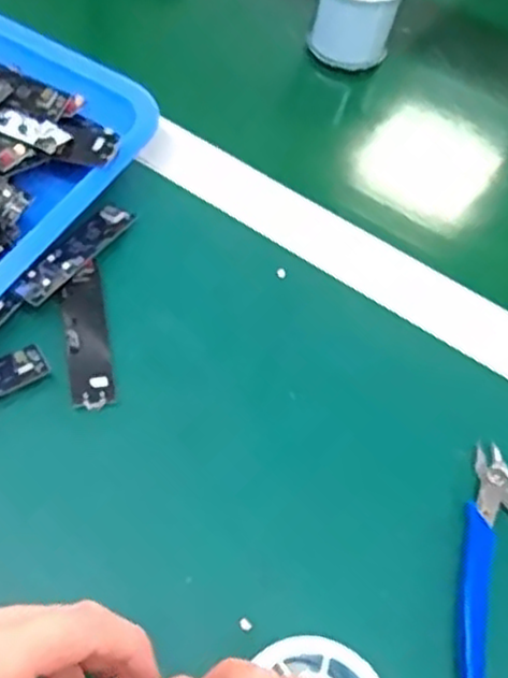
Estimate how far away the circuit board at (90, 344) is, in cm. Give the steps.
Endpoints: (81, 270), (98, 409)
Physical size ≈ 7.7 cm
Size in the image = sqrt((98 - 81)^2 + (409 - 270)^2) = 140 px
Focal length ≈ 790 px
Distance = focal length * physical size / size in the image = 790 * 7.7 / 140 = 43.5 cm
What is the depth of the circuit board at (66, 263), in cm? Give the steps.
Endpoints: (19, 300), (124, 209)
Physical size ≈ 7.9 cm
Size in the image = sqrt((124 - 19)^2 + (300 - 209)^2) = 139 px
Distance = focal length * physical size / size in the image = 790 * 7.9 / 139 = 44.9 cm
